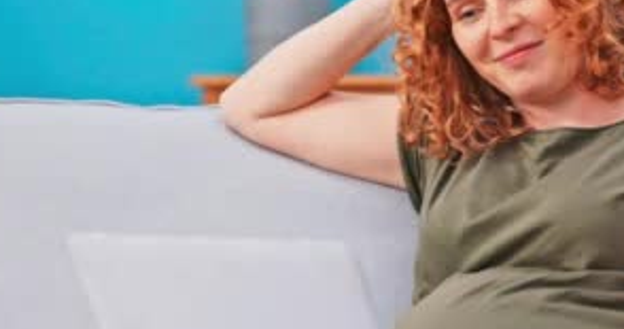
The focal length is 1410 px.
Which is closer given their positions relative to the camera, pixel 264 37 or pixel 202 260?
pixel 202 260

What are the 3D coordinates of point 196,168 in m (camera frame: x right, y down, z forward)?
(-0.13, 0.00, 1.62)

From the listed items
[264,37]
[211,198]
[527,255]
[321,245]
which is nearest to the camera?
[321,245]

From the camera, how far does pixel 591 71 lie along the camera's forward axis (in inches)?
54.8

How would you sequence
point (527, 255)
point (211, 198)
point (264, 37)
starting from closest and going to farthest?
point (527, 255) < point (211, 198) < point (264, 37)

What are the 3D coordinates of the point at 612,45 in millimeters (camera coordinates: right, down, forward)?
(301, -119, 1395)

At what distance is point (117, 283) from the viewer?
109cm

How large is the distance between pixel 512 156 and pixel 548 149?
5 centimetres

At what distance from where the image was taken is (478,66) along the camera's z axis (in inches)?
56.4

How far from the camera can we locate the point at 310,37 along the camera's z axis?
1633 mm

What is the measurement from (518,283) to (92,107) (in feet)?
2.03

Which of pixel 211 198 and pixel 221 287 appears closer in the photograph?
pixel 221 287

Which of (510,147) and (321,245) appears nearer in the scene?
(321,245)

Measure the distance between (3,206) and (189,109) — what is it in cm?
24

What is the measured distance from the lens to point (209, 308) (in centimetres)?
103

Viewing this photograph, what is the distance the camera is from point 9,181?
1653 millimetres

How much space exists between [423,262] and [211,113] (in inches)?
14.2

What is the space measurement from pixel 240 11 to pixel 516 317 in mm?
2813

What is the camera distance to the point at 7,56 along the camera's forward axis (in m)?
4.14

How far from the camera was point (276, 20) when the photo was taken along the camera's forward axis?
363 cm

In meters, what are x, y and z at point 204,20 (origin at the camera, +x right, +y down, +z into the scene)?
(-0.30, -0.41, 4.04)

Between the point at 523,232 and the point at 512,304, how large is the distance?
79mm

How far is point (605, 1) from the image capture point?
1406 mm
